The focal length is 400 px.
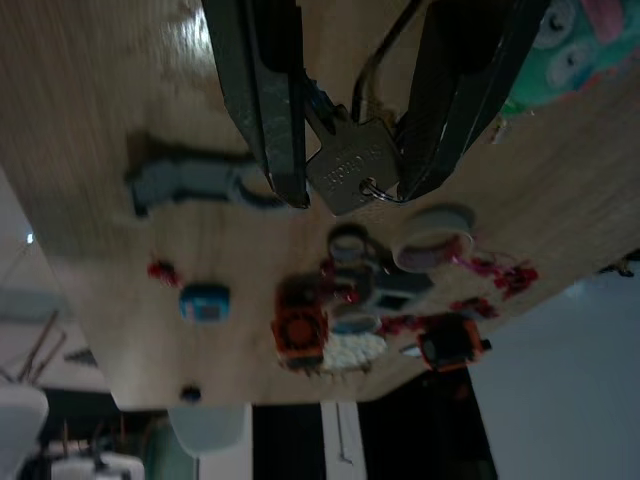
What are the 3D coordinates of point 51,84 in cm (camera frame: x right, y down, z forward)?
(-16.1, -9.7, 23.6)

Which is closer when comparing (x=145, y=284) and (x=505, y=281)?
(x=145, y=284)

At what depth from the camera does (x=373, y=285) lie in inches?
16.86

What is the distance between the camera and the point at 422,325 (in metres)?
0.623

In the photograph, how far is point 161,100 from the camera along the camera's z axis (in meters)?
0.254

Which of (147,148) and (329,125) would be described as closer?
(329,125)

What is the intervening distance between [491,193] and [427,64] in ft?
1.048

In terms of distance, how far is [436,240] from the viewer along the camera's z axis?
16.86 inches

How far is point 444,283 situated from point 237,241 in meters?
0.279

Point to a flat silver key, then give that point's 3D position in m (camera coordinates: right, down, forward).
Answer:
(352, 178), at (0.008, -0.017, 0.099)

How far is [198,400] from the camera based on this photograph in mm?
807

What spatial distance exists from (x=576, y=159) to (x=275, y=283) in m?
0.326

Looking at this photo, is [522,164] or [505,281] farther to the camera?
[505,281]

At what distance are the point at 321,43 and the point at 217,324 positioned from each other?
1.358ft

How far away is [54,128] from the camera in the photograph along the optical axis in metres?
0.262

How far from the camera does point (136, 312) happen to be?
493 mm

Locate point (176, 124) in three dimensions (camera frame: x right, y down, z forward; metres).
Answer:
(-0.098, -0.084, 0.270)

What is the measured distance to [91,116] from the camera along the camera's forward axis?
25.8cm
